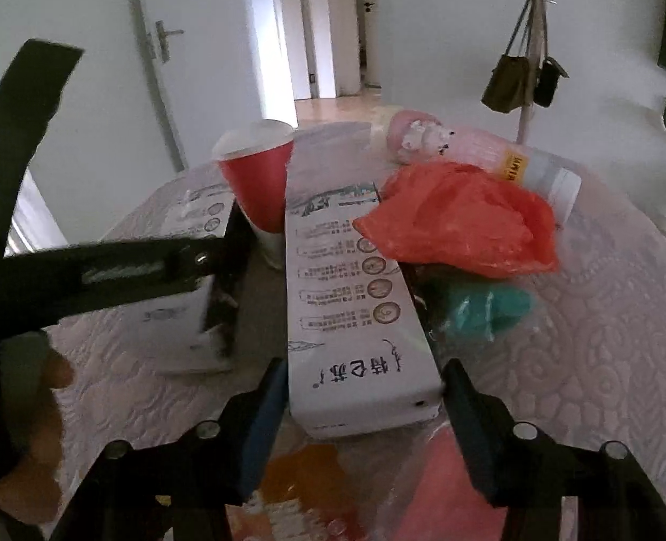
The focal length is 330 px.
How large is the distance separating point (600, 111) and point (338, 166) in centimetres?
158.0

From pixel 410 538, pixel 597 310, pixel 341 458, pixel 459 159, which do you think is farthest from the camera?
pixel 459 159

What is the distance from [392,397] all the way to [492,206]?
3.93 inches

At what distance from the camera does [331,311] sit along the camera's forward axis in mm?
124

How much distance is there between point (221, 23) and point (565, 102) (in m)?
1.72

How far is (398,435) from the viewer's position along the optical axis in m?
0.12

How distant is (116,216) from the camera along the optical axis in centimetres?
119.9

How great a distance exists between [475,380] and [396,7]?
5.531ft

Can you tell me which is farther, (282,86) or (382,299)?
(282,86)

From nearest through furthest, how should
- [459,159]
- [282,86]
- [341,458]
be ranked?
[341,458] < [459,159] < [282,86]

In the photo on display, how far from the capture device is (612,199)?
0.684 ft

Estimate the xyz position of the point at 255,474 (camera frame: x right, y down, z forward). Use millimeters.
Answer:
(-22, 54, 74)

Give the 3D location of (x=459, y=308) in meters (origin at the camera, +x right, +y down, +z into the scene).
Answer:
(0.049, 0.015, 0.122)

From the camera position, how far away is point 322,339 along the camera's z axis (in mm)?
116

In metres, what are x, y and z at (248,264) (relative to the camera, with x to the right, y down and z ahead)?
(-0.055, -0.004, 0.210)

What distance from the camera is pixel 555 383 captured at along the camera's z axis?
124mm

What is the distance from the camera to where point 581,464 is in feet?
0.17

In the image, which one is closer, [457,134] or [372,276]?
[372,276]

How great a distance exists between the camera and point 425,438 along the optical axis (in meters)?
0.12

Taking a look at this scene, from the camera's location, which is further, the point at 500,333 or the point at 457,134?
the point at 457,134

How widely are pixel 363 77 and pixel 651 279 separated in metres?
3.49

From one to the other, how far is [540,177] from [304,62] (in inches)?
127.03

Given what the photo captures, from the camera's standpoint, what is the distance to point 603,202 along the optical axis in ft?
0.68
